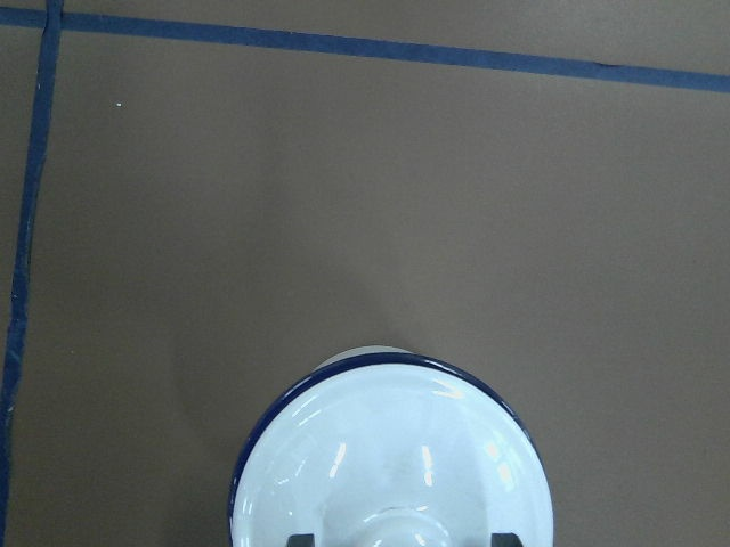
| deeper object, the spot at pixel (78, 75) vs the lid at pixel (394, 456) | spot at pixel (78, 75) |
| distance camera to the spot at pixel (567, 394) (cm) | 29 |
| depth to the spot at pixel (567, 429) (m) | 0.28 |
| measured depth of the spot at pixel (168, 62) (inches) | 11 |
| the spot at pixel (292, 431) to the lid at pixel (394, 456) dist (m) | 0.03 |
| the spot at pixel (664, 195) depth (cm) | 29 |
